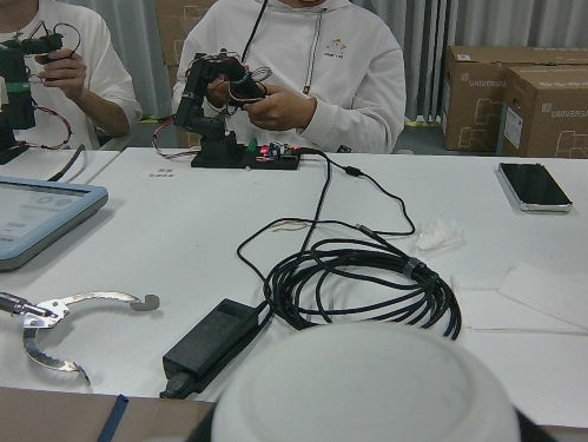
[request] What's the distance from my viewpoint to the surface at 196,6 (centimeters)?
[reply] 264.9 centimeters
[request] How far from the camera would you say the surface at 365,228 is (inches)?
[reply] 31.0 inches
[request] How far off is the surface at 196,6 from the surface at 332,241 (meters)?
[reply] 2.236 meters
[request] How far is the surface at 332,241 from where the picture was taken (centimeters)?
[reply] 76.0 centimeters
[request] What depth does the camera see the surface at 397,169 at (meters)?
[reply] 0.986 meters
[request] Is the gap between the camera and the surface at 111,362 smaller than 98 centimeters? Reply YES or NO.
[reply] YES
